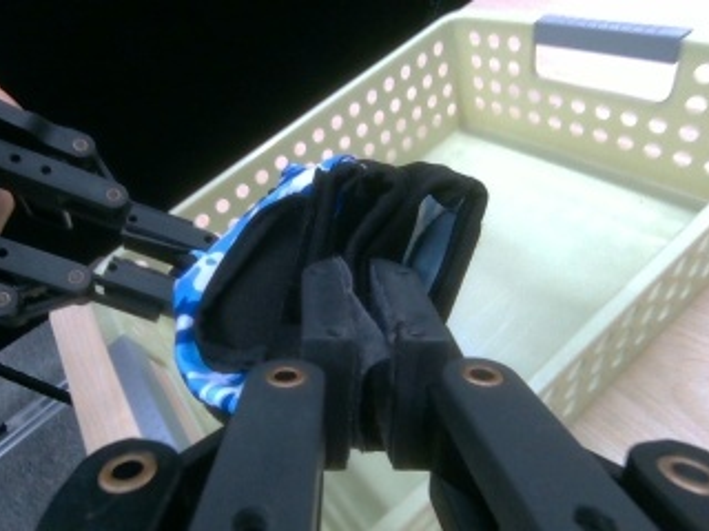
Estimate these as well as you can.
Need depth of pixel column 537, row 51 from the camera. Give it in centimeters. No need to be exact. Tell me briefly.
In this image, the depth of pixel column 537, row 51 is roughly 30 cm.
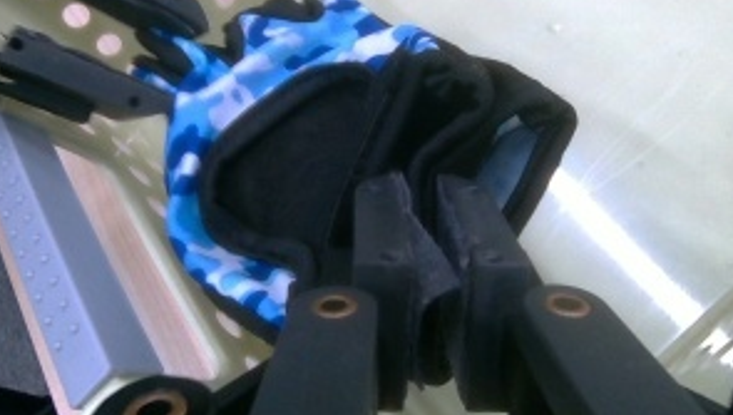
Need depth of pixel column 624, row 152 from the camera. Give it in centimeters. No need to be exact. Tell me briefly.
In this image, the depth of pixel column 624, row 152 is roughly 16 cm.
